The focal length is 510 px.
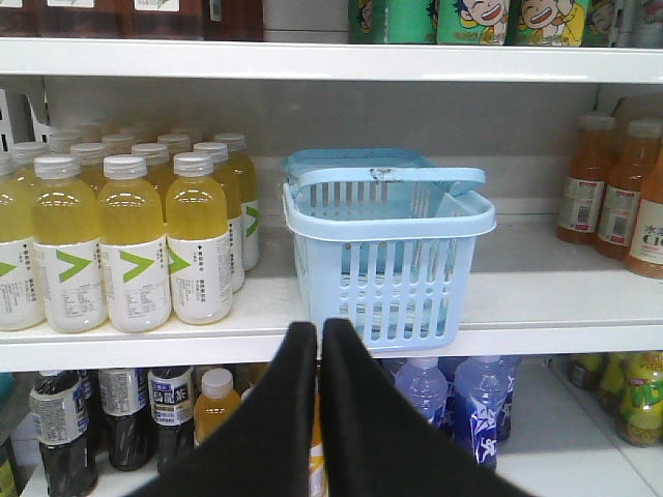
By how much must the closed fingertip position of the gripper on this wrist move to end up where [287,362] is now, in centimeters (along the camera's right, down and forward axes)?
(-0.6, -0.5, -2.7)

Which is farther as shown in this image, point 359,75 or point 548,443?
point 548,443

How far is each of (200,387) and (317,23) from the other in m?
0.557

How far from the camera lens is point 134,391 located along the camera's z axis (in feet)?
2.333

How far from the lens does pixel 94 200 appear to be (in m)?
0.522

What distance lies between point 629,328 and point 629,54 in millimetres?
305

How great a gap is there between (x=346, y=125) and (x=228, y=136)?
0.247 m

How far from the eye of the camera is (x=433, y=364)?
67.9cm

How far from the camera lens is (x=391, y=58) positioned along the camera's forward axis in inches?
18.25

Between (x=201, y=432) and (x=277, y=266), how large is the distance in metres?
0.235

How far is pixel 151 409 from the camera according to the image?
712 millimetres

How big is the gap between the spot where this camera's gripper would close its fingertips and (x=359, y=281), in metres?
0.367

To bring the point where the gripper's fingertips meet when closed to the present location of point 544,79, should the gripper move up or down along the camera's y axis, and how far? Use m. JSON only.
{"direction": "up", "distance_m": 0.167}

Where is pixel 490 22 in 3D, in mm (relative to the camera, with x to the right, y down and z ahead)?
(161, -193, 482)

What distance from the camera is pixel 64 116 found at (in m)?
0.796

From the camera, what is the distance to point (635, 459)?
2.562ft

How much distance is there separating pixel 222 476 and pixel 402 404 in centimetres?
3.3

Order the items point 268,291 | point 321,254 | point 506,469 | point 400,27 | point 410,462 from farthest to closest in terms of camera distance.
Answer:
1. point 506,469
2. point 268,291
3. point 400,27
4. point 321,254
5. point 410,462

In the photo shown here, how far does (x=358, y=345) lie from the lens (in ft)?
0.329

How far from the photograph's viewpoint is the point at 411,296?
49.3 cm

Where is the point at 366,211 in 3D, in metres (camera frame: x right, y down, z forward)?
(0.066, -0.022, 0.714)

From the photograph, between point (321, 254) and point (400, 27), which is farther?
point (400, 27)

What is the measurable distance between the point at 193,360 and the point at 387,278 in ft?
0.760

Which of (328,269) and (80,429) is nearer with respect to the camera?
(328,269)

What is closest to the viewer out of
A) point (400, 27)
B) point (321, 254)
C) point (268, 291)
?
point (321, 254)

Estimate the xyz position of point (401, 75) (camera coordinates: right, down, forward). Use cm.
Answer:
(7.6, -14.0, 46.9)

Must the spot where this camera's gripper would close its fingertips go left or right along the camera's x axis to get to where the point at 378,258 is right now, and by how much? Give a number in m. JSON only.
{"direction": "right", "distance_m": 0.055}
